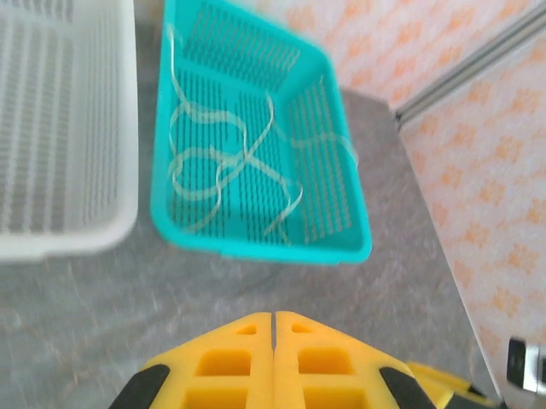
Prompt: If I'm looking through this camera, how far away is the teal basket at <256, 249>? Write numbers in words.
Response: Thirty-one centimetres

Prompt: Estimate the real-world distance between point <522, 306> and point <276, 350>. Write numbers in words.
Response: Seventy-seven centimetres

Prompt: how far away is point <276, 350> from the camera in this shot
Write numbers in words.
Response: Seven centimetres

